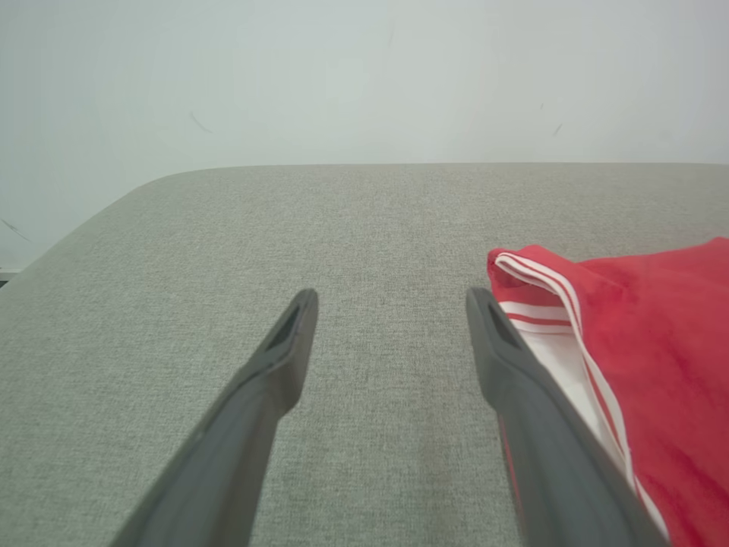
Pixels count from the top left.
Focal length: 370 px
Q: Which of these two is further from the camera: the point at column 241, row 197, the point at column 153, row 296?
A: The point at column 241, row 197.
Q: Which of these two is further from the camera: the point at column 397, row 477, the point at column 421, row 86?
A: The point at column 421, row 86.
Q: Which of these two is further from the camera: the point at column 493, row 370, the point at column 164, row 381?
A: The point at column 164, row 381.
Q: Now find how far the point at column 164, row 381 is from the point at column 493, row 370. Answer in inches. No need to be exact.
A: Straight line: 7 in.
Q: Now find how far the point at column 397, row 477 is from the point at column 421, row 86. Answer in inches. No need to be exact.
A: approx 23 in
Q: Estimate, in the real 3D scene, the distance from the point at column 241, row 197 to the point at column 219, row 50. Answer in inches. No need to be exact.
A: Straight line: 13 in.
